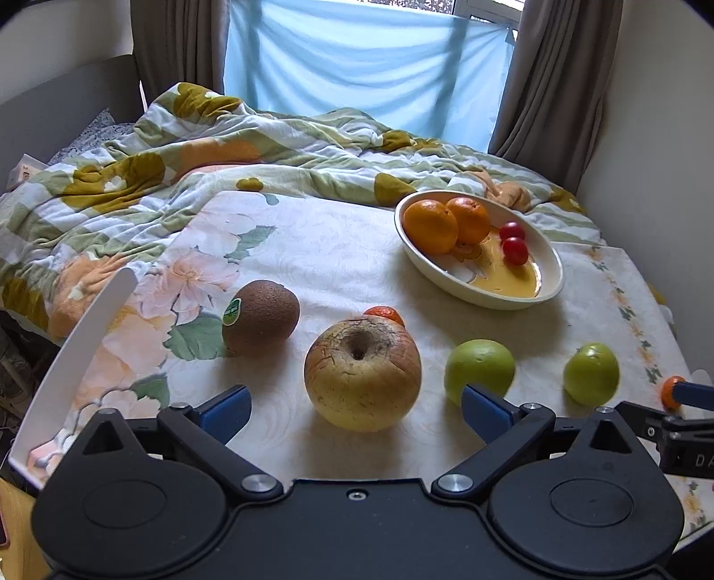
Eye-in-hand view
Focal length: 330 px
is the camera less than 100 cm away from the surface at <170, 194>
yes
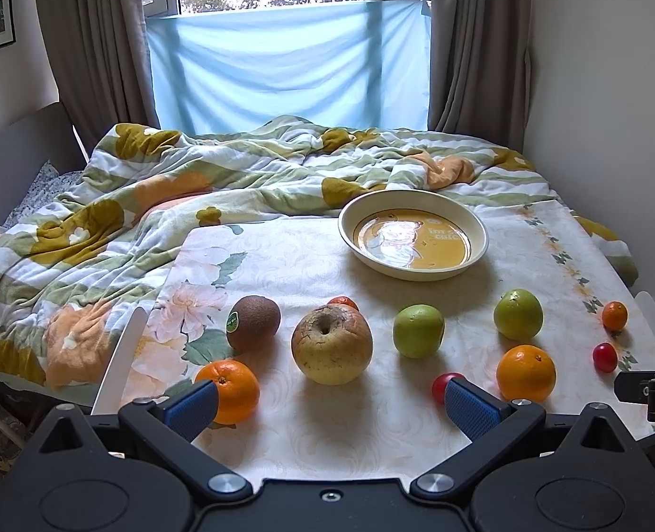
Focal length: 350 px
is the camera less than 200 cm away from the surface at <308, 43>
yes
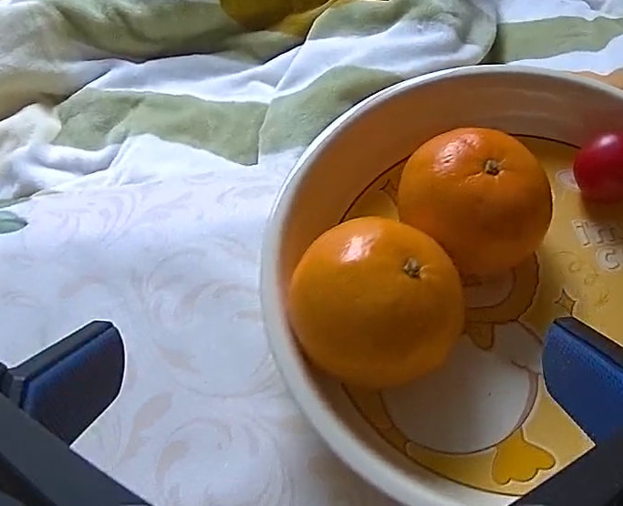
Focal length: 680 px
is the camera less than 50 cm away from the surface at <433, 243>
yes
